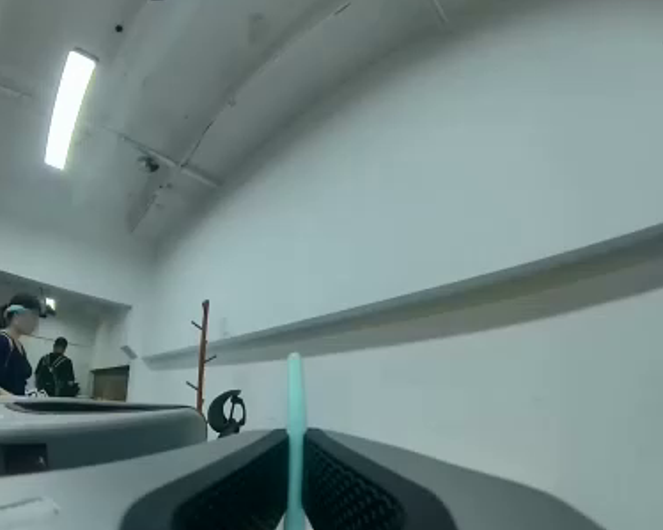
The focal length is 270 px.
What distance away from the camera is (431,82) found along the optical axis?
4.146ft

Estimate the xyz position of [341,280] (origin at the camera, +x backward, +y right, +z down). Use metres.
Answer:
(-1.177, 0.044, 0.069)

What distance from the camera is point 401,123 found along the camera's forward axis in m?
1.292

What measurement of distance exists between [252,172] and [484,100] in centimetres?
166.3

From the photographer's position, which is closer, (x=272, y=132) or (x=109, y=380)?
(x=272, y=132)

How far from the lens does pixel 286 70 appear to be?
1.644 meters

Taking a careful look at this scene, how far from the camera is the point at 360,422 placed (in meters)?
1.033

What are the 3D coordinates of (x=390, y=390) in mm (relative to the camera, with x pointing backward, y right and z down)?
(-1020, 253, 508)

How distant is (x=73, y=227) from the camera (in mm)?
2406

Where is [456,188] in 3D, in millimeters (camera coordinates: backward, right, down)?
(-1002, 482, -298)

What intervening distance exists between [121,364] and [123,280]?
5.163 ft

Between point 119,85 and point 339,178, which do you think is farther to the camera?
point 119,85

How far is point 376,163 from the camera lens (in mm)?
1299

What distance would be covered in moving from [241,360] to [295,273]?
2.436 feet

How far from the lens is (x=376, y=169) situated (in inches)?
50.55

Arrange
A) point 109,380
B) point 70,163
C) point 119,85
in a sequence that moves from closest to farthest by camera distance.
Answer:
point 119,85, point 70,163, point 109,380

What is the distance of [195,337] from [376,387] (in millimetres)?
1411

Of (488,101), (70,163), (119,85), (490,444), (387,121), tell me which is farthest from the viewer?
(70,163)

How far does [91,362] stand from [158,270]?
462.1 centimetres

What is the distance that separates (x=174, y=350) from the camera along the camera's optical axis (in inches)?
77.19

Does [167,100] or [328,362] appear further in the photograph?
[167,100]

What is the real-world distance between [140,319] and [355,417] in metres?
2.972

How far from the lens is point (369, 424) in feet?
3.309
